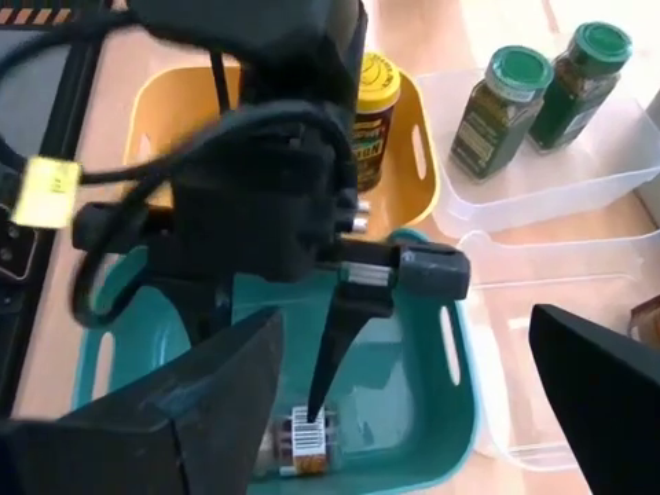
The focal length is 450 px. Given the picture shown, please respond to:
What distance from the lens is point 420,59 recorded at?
465 mm

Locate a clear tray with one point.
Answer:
[534, 206]

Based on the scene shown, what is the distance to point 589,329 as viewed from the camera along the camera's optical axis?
0.084 m

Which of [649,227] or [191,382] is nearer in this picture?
[191,382]

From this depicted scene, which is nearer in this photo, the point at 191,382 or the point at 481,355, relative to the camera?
the point at 191,382

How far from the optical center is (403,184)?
0.365 metres

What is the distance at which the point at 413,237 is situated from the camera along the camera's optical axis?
280 millimetres

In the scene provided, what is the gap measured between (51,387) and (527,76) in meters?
0.395

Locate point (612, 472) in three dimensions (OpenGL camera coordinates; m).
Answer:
(0.050, -0.040, -0.075)

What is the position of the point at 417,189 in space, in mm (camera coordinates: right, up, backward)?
(68, 45, -340)

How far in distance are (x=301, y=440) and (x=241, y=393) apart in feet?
0.738

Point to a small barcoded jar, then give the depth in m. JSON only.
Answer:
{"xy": [297, 443], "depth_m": 0.281}

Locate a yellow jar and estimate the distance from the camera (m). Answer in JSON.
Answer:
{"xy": [371, 116], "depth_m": 0.301}

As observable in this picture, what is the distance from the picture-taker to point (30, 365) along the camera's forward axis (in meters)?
0.330

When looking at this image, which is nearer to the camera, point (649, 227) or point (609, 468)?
point (609, 468)

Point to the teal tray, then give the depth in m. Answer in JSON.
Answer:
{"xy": [437, 414], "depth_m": 0.288}

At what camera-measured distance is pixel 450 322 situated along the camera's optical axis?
0.270 meters

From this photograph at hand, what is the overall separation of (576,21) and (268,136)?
0.511m

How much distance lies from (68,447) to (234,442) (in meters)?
0.039

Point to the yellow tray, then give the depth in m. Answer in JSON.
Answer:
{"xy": [169, 102], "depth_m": 0.351}

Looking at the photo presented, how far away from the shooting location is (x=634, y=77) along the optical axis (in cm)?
45.8

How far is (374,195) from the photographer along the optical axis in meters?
0.381
